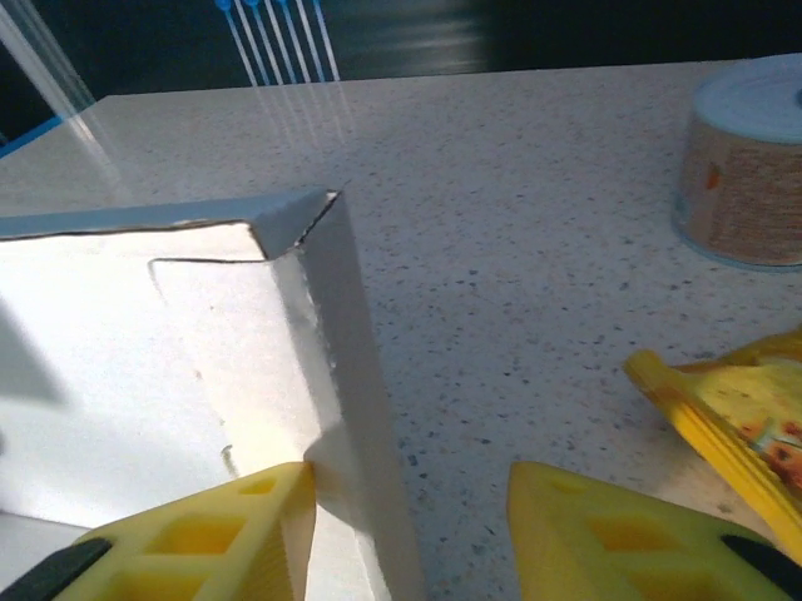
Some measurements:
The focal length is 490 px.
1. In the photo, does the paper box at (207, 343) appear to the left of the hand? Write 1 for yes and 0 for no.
1
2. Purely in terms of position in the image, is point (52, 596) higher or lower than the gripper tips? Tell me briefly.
Point (52, 596) is lower in the image.
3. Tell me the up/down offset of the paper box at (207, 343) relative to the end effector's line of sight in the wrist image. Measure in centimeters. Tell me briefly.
Approximately 2.9 centimetres up.
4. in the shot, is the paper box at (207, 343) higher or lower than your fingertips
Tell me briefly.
In the shot, the paper box at (207, 343) appears higher than the fingertips.
